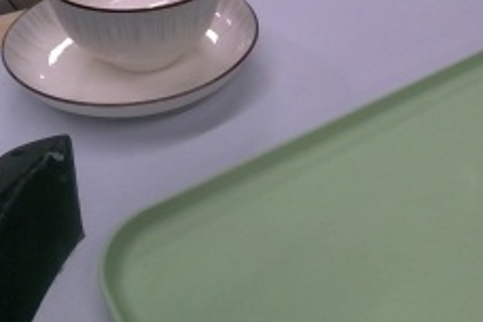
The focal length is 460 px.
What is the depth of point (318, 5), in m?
0.427
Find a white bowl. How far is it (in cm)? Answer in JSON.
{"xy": [128, 22], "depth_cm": 27.1}
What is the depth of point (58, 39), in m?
0.360
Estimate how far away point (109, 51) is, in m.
0.293
